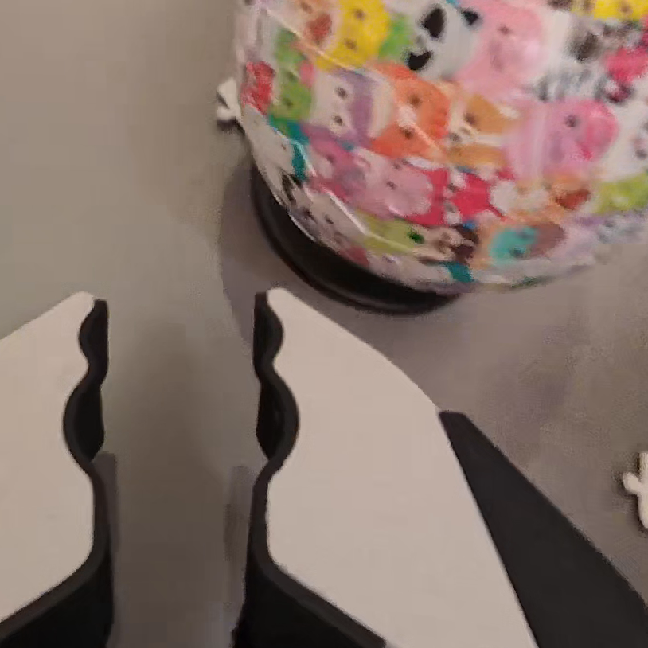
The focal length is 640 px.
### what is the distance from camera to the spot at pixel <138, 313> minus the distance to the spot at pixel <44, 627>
Approximately 13 centimetres.

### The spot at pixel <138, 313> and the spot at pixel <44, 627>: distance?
Somewhere around 14 centimetres.

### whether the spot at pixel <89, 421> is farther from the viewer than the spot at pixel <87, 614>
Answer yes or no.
Yes

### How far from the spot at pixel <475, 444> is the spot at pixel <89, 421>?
6 centimetres or so.

